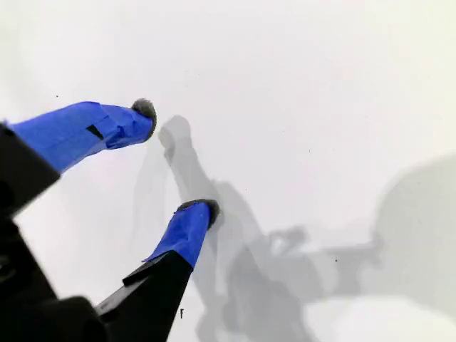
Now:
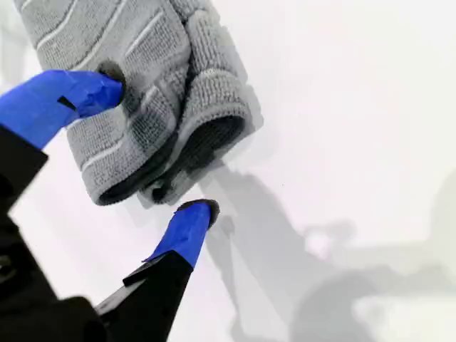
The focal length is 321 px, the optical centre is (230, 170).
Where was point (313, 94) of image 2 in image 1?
out of view
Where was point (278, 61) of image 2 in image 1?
out of view
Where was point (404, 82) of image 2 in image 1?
out of view
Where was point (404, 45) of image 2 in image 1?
out of view
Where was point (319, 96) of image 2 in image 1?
out of view
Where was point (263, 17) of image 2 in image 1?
out of view
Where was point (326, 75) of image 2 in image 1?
out of view
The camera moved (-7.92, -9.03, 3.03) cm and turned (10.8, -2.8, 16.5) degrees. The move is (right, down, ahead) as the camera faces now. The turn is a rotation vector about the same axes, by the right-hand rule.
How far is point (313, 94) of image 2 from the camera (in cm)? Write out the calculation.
In image 1: out of view, so can't triangulate
Estimated depth ≈ 12.3 cm
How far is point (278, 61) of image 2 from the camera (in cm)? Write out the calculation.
In image 1: out of view, so can't triangulate
Estimated depth ≈ 12.9 cm
